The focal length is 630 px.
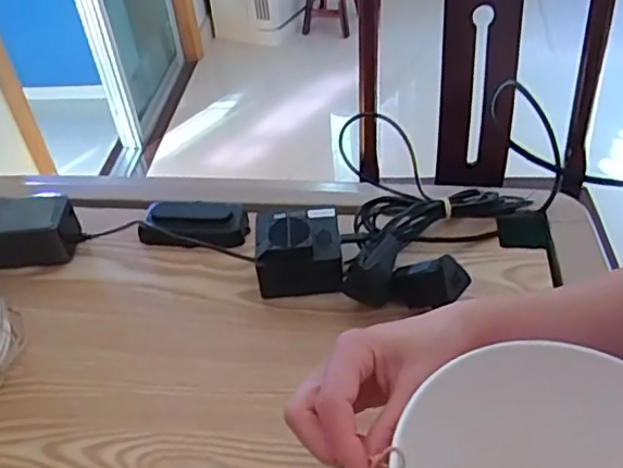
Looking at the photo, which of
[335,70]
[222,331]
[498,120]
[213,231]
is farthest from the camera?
[335,70]

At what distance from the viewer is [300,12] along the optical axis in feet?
8.917

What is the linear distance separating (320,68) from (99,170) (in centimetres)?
93.9

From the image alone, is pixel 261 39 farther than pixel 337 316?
Yes

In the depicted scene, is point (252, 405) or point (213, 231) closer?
point (252, 405)

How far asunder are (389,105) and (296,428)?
2.521 metres

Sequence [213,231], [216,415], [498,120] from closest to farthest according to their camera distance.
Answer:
[216,415] → [213,231] → [498,120]

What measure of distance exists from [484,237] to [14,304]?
0.448 m

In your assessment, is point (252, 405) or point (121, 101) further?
point (121, 101)

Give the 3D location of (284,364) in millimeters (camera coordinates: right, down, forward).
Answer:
(-22, 107, 520)

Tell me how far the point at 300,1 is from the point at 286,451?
2564 mm

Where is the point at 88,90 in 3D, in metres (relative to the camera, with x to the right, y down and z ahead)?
(-0.847, -0.543, 2.405)

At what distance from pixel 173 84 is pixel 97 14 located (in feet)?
1.313

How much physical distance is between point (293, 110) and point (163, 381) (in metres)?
1.848

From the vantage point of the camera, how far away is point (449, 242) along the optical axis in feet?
1.979

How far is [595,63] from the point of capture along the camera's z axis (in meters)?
1.156

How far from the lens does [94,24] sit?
2.199 m

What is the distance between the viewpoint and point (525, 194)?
0.671 m

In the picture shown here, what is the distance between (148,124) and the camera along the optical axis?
2.239 metres

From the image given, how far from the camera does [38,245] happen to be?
1.997 feet

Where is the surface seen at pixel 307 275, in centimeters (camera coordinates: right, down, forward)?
(-0.4, 3.7, 55.8)

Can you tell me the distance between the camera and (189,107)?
7.451ft

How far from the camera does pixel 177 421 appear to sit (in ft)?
1.597
